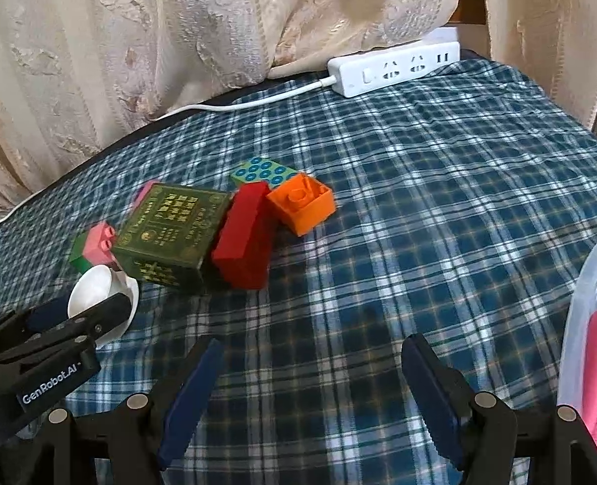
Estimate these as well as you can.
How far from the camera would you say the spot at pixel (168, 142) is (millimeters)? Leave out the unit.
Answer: 368
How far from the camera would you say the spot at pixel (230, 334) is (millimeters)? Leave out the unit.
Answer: 167
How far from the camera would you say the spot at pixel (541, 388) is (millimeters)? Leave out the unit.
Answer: 100
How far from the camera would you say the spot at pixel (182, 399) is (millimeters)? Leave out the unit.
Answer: 76
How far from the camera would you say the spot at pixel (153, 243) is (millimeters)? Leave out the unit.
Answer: 166
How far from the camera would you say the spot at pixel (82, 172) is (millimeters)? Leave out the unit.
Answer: 425
